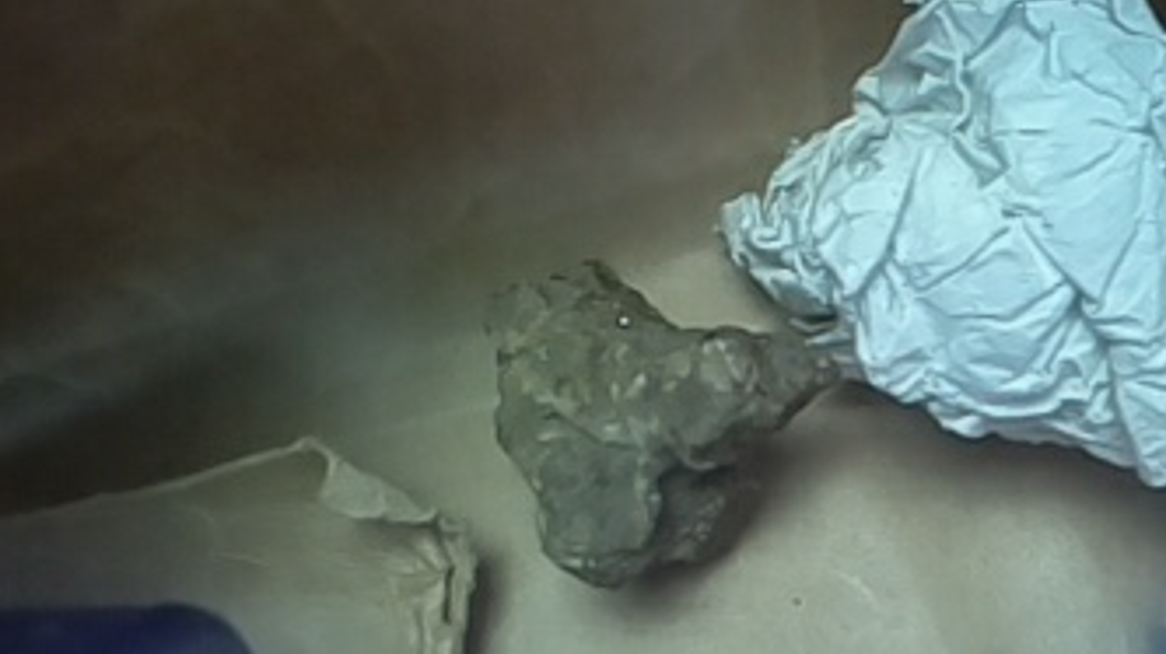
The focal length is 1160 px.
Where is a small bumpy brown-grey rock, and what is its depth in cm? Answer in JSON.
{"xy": [632, 421], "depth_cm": 11.6}
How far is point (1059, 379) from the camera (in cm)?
11.2
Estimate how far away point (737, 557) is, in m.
0.135
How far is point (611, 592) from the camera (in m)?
0.134
